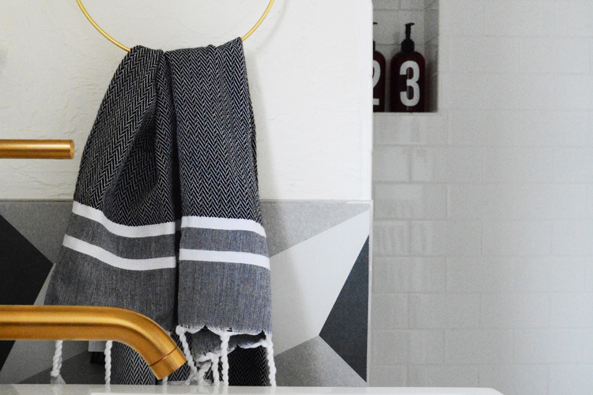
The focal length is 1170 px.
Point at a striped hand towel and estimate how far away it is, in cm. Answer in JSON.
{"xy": [175, 215], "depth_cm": 125.2}
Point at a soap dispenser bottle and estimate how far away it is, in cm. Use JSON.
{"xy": [408, 77], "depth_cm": 216.2}
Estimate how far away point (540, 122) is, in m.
2.174
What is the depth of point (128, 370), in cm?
124.9
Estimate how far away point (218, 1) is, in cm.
133.1
